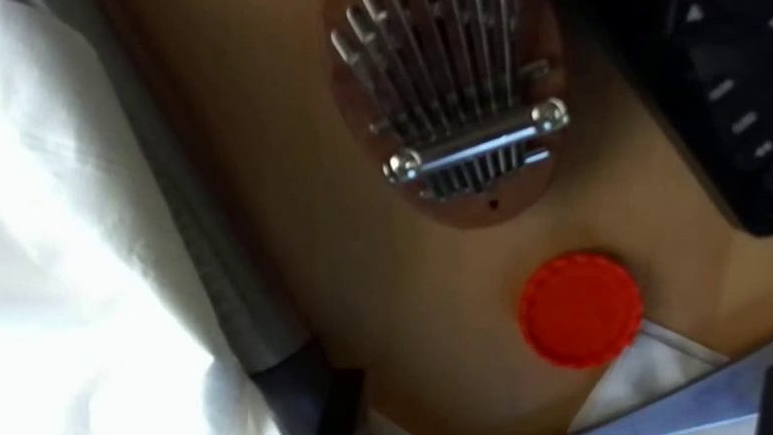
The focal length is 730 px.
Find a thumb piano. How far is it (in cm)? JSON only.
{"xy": [446, 88], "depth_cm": 15.4}
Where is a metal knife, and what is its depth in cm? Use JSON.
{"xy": [685, 402], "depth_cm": 19.8}
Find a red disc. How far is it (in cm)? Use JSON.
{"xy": [580, 309], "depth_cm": 19.0}
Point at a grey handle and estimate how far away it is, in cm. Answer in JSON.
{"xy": [187, 208], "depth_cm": 15.9}
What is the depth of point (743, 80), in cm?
15.1
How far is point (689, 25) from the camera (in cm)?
14.7
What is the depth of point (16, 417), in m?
0.18
